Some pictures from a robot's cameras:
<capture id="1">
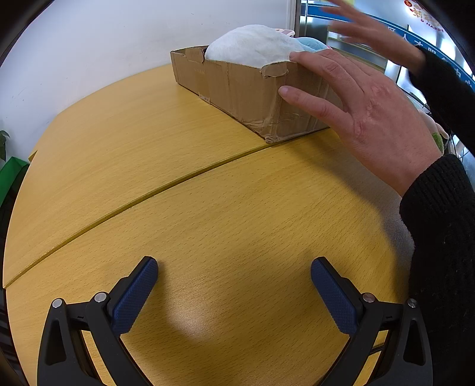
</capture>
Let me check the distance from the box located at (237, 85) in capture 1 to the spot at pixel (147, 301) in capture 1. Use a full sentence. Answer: The distance separating the box located at (237, 85) in capture 1 and the spot at pixel (147, 301) in capture 1 is roughly 0.208 m.
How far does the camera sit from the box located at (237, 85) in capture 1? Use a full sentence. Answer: The distance between the lens and the box located at (237, 85) in capture 1 is 0.165 m.
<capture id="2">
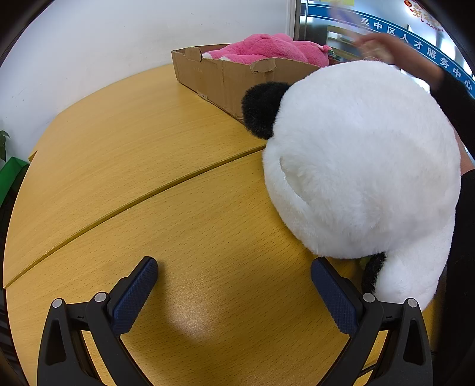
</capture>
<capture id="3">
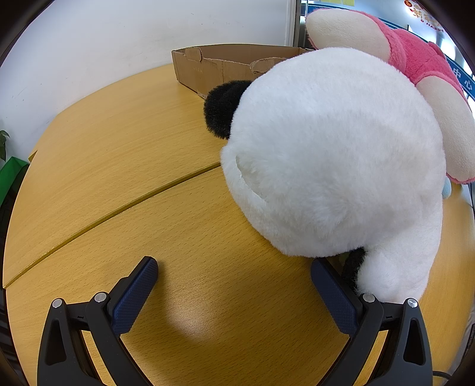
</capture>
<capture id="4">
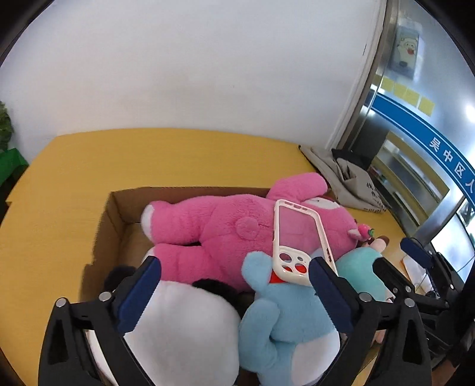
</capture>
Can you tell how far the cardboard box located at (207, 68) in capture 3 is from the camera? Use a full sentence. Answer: The cardboard box located at (207, 68) in capture 3 is at a depth of 0.195 m.
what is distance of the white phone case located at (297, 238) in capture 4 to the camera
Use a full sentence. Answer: From the look of it, the white phone case located at (297, 238) in capture 4 is 0.247 m from the camera.
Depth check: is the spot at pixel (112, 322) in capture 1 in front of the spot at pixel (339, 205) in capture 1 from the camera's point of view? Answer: Yes
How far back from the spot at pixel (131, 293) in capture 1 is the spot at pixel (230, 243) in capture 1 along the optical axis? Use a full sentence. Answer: Measured from the camera, the spot at pixel (230, 243) in capture 1 sits behind the spot at pixel (131, 293) in capture 1 by 0.048 m.
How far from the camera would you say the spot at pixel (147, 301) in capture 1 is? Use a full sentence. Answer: The distance between the lens and the spot at pixel (147, 301) in capture 1 is 0.093 m.
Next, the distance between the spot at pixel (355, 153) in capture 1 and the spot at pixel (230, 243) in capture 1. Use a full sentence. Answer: The distance separating the spot at pixel (355, 153) in capture 1 and the spot at pixel (230, 243) in capture 1 is roughly 0.113 m.
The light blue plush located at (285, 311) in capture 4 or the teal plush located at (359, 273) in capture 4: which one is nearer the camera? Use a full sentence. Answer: The light blue plush located at (285, 311) in capture 4 and the teal plush located at (359, 273) in capture 4 differ in depth, and the closer of them is the light blue plush.
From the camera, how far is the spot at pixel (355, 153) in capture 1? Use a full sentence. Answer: The spot at pixel (355, 153) in capture 1 has a depth from the camera of 0.112 m.
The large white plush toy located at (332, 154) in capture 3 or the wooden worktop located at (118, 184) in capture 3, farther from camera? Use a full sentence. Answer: Between the large white plush toy located at (332, 154) in capture 3 and the wooden worktop located at (118, 184) in capture 3, the greater distance from the camera belongs to the wooden worktop.
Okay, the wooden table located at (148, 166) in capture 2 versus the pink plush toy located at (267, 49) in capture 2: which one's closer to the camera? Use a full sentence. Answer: Weighing the wooden table located at (148, 166) in capture 2 against the pink plush toy located at (267, 49) in capture 2 for camera distance, the nearer is the wooden table.
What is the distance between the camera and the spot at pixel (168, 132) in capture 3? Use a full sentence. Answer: The camera is separated from the spot at pixel (168, 132) in capture 3 by 0.199 m.
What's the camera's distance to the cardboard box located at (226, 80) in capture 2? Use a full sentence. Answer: Relative to the camera, the cardboard box located at (226, 80) in capture 2 sits at a depth of 0.178 m.
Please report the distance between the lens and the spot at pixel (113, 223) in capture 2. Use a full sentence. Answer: Along the camera's viewing axis, the spot at pixel (113, 223) in capture 2 is 0.125 m out.
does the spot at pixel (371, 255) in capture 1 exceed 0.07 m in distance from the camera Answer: Yes
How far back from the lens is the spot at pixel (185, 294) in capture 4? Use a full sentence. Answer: Seen from the camera, the spot at pixel (185, 294) in capture 4 lies at a depth of 0.146 m.
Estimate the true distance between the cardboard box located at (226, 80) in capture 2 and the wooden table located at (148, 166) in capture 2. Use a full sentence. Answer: The cardboard box located at (226, 80) in capture 2 and the wooden table located at (148, 166) in capture 2 are 0.132 m apart.
